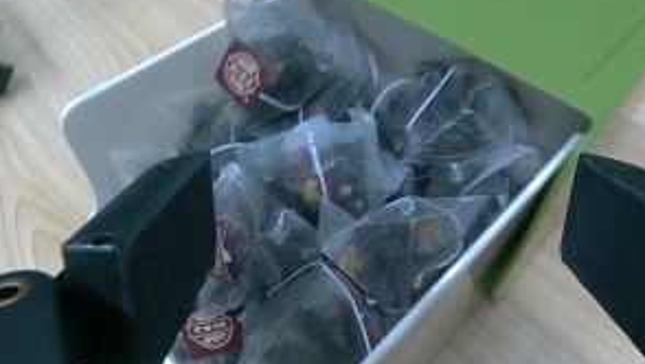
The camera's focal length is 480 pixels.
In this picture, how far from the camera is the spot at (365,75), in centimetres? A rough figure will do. About 20 centimetres.
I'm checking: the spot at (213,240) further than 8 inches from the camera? Nope
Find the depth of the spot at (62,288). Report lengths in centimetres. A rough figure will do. The spot at (62,288) sits about 7 centimetres away.
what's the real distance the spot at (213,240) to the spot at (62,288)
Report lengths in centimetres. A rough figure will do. They're about 3 centimetres apart.
